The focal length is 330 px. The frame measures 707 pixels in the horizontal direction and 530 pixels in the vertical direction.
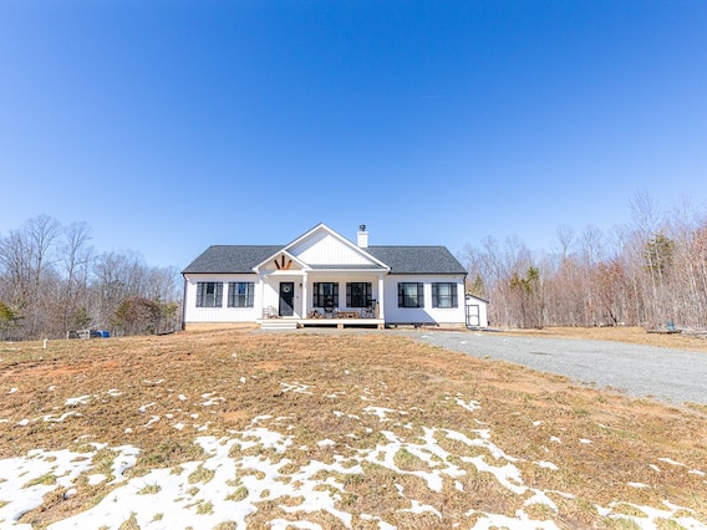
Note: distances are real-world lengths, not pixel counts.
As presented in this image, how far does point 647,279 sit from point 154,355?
1295 inches

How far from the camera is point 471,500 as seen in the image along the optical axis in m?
2.93

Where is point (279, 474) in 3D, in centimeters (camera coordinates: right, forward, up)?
(-76, 328, -214)

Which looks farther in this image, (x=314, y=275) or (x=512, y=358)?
(x=314, y=275)

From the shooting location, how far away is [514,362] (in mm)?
8982

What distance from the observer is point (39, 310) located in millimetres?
22462

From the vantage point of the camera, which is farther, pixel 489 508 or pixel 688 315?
pixel 688 315

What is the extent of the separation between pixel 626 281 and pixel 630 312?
2.83 m

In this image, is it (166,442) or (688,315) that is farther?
(688,315)

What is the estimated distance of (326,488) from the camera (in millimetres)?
3062

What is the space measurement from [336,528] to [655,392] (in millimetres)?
7124

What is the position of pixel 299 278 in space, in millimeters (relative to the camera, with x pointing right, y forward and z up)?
(-3221, 19102, -808)

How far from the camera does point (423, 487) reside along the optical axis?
3141 millimetres

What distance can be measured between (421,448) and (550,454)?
4.76 ft

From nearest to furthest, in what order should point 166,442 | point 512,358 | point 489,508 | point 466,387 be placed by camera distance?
1. point 489,508
2. point 166,442
3. point 466,387
4. point 512,358

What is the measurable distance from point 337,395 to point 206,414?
7.14 ft

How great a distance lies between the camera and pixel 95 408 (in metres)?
5.05

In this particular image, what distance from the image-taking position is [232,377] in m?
6.78

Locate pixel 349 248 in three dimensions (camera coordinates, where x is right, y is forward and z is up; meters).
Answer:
(-0.29, 19.44, 0.96)

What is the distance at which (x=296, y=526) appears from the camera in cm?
254

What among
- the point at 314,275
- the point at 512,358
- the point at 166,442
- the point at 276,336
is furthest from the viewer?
the point at 314,275

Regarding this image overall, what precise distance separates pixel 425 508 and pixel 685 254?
27.1m

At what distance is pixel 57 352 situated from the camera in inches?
386
